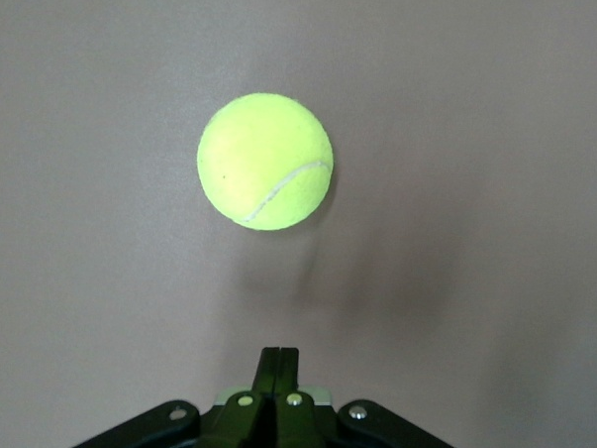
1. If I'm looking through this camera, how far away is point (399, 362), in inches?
9.5 inches from the camera.
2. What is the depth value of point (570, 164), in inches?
9.0 inches, roughly.
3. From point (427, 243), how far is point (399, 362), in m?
The distance is about 0.077 metres.
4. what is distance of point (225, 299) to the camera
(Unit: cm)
The depth is 22.8 centimetres.
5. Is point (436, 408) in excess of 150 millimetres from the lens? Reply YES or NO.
YES
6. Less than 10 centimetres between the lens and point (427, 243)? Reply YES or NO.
NO
